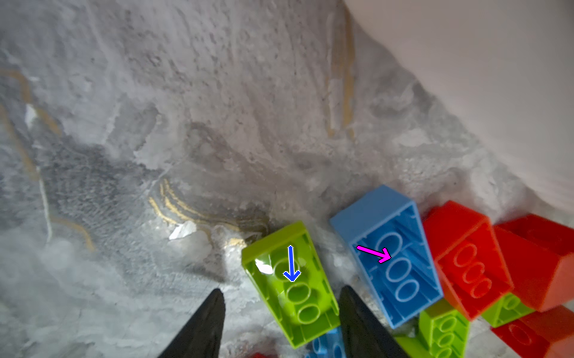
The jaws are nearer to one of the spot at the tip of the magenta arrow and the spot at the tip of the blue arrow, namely the spot at the tip of the blue arrow.
